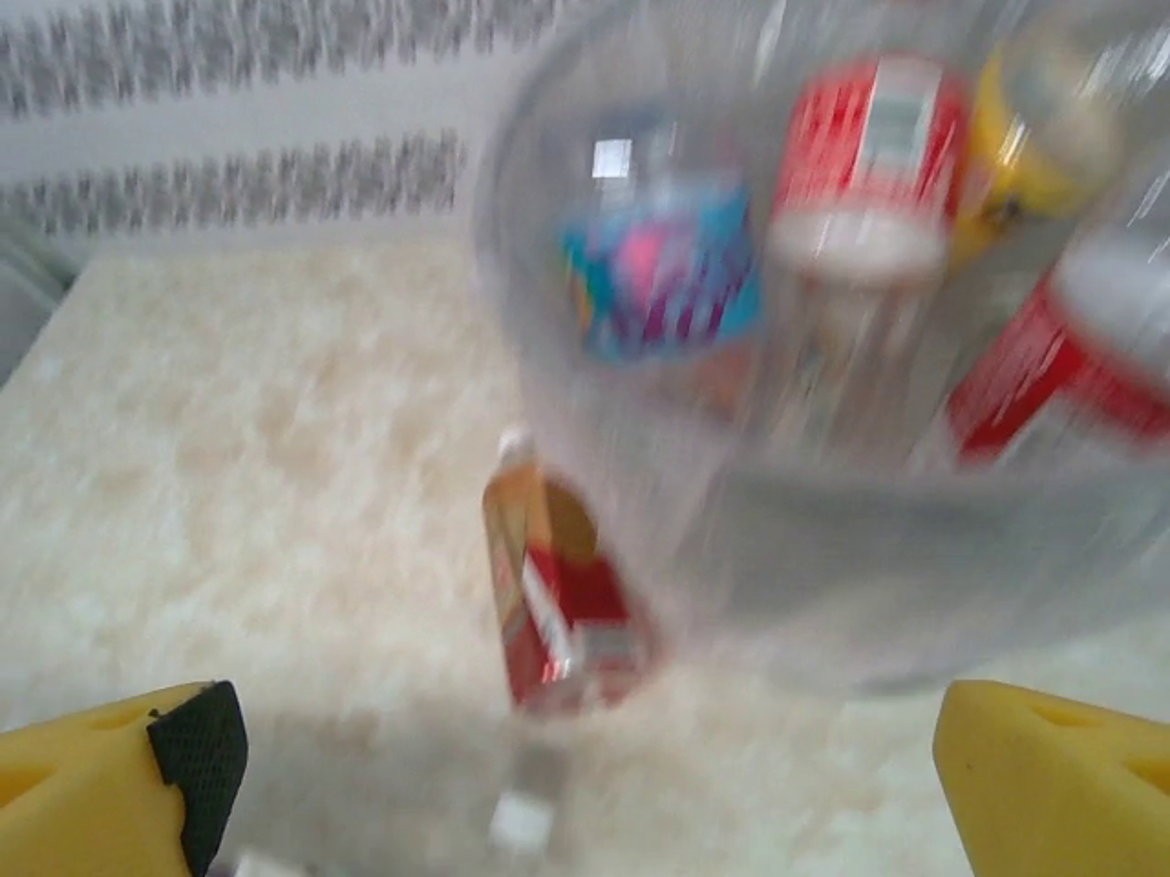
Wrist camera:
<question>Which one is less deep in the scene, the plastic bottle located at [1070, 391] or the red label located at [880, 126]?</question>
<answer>the plastic bottle</answer>
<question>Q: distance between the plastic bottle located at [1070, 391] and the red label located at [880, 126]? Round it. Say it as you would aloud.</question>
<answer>four inches</answer>
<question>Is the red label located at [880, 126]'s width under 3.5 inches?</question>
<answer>yes</answer>
